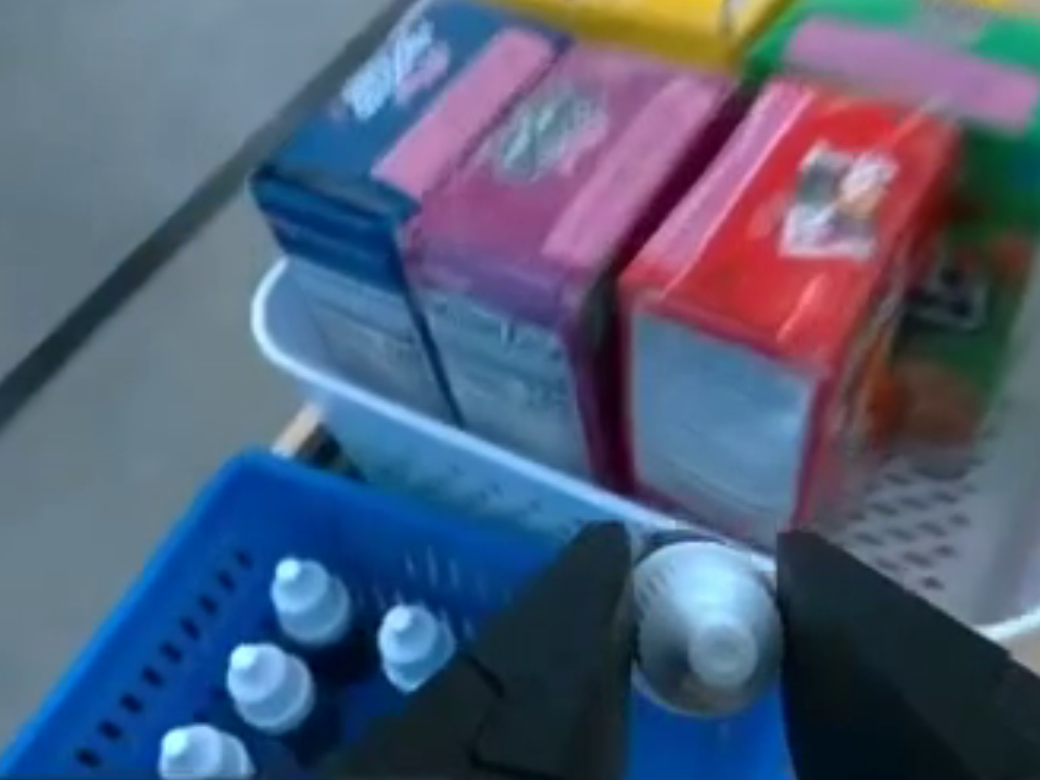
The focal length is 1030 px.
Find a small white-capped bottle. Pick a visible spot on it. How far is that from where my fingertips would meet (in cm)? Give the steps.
Where the fingertips would meet: pixel (703, 570), depth ≈ 11.0 cm
Small white-capped bottle: pixel (699, 623), depth ≈ 9.4 cm
Ahead = object depth - fingertip depth = 9.4 - 11.0 = -1.6 cm
Right of the fingertips ≈ -0.2 cm
Down from the fingertips ≈ 0.2 cm
Distance = √(ahead² + right² + down²) = √((-1.6)² + (-0.2)² + 0.2²) = 1.6 cm
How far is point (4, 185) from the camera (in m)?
1.796
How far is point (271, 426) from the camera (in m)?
1.390
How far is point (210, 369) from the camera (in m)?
1.470
